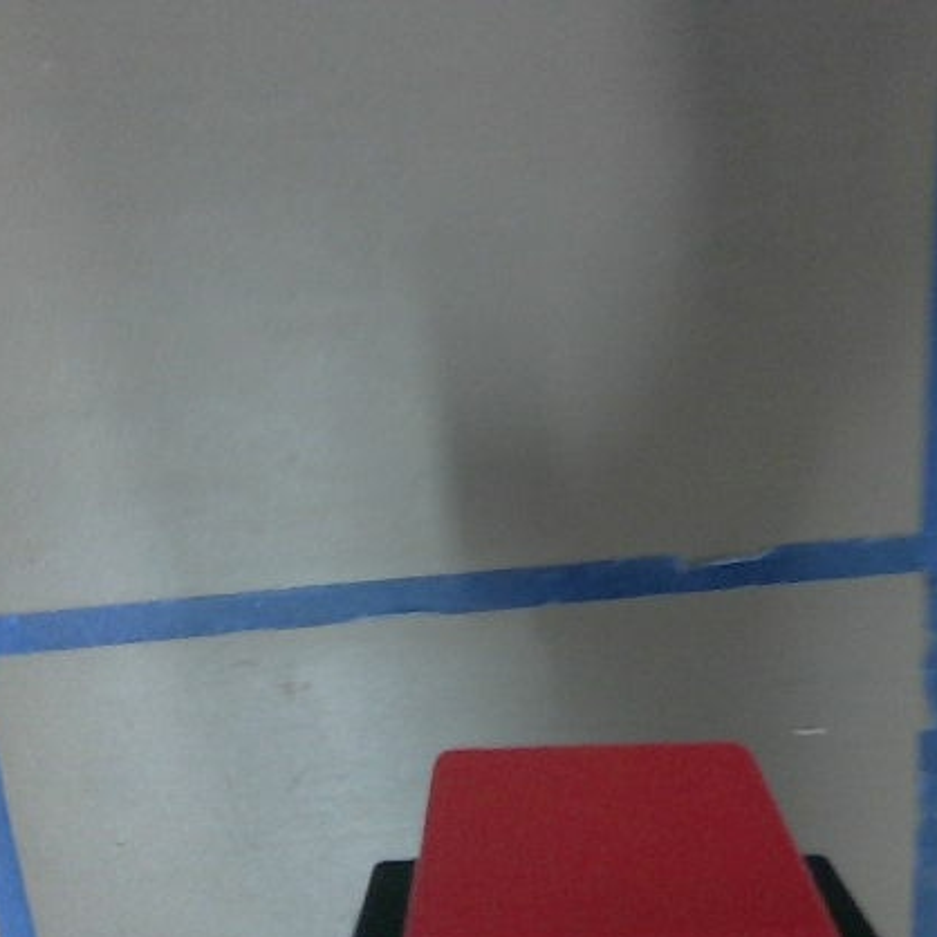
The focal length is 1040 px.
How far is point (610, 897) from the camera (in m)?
0.128
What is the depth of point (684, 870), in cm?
13.2
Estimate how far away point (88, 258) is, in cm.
24.6
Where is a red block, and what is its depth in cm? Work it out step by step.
Location: (617, 917)
Opposite edges: (411, 910), (826, 910)
Apparent size = 826 - 411 = 415 px
True size ~ 5.1 cm
Distance from the camera = focal length * true size / apparent size = 1040 * 5.1 / 415 = 12.8 cm
